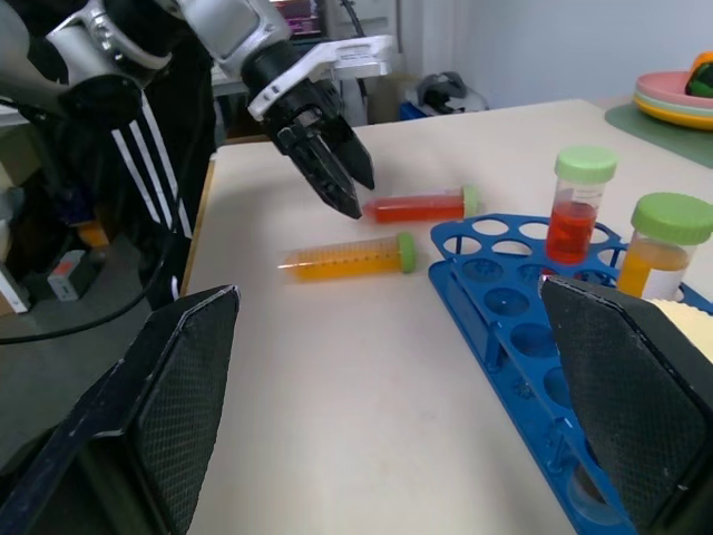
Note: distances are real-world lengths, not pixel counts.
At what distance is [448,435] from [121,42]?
14.80 inches

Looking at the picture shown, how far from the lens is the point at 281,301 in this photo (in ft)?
1.184

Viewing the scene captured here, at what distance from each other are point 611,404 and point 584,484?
163 mm

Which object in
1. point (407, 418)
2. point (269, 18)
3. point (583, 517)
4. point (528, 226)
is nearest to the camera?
point (583, 517)

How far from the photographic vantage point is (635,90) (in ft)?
2.113

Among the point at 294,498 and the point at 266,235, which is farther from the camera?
the point at 266,235

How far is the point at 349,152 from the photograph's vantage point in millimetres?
389

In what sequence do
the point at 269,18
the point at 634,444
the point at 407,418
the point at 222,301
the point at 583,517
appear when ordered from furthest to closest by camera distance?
the point at 269,18
the point at 407,418
the point at 583,517
the point at 222,301
the point at 634,444

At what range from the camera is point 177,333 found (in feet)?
0.230

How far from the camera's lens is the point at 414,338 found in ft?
1.041

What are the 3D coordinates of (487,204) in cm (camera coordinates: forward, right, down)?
(46.3, 14.0, -6.6)

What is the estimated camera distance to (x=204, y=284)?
0.389m

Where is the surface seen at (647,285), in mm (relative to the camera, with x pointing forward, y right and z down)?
(233, 156, 10)

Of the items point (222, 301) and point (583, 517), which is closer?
point (222, 301)

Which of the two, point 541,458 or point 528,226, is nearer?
point 541,458

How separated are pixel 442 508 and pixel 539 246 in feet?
0.645

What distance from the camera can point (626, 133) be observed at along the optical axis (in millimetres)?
603

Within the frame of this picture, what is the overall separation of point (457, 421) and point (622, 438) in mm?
198

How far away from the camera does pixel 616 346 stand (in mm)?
73

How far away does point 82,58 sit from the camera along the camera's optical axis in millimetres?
340

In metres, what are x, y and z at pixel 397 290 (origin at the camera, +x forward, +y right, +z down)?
(0.362, 0.035, 0.019)

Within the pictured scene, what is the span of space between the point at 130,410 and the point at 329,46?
31.4 centimetres

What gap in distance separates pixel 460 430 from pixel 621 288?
124mm
